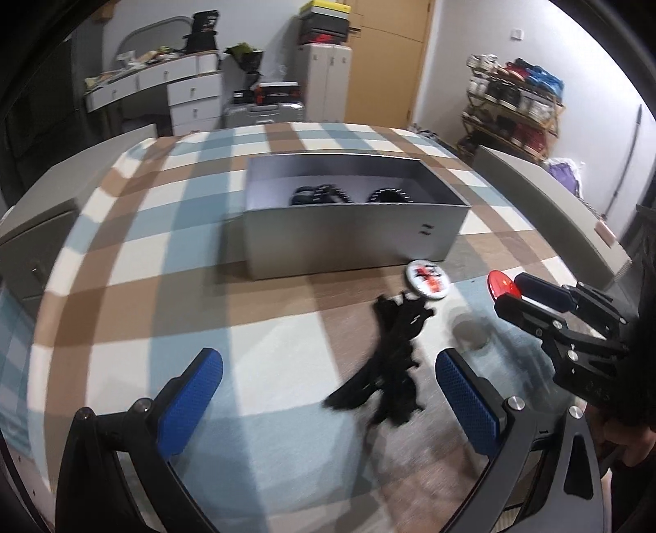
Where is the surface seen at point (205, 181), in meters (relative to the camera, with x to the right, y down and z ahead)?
(-0.168, -0.135, 0.295)

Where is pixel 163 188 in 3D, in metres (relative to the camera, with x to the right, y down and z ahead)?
(-0.232, -0.129, 0.282)

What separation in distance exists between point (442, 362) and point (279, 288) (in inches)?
5.09

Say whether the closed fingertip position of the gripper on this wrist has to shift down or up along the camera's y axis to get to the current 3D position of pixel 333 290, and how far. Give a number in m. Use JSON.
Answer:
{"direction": "up", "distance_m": 0.027}

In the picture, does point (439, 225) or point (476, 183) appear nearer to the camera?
point (439, 225)

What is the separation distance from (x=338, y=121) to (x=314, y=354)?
5.756 feet

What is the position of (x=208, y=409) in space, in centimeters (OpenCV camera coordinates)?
(-7.2, 7.7, 12.4)

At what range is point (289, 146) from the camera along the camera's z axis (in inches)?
15.33

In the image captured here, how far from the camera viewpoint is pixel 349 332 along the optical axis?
171 millimetres

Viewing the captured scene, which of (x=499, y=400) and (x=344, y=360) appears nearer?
(x=499, y=400)

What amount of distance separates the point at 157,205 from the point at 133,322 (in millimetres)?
173

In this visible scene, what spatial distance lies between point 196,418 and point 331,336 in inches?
4.17

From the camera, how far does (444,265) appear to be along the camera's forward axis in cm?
22.6

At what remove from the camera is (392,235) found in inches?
7.42

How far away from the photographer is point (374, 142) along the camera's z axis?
0.449 m

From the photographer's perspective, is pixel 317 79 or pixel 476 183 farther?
pixel 317 79

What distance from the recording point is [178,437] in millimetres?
61

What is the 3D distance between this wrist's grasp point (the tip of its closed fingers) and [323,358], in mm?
30

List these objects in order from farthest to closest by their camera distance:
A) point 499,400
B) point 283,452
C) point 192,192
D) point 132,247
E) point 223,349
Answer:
point 192,192 > point 132,247 > point 223,349 > point 283,452 > point 499,400

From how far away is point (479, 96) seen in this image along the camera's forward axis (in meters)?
1.064

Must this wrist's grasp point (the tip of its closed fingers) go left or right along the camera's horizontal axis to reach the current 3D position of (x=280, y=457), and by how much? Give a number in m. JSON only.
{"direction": "left", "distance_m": 0.026}

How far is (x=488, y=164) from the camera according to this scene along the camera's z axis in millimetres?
447

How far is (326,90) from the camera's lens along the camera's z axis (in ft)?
4.234

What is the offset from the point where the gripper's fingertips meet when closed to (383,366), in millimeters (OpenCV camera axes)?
(33, 17, 13)

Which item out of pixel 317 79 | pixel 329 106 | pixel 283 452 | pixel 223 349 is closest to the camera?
pixel 283 452

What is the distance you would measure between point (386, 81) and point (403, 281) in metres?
2.399

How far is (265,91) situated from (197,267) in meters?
1.358
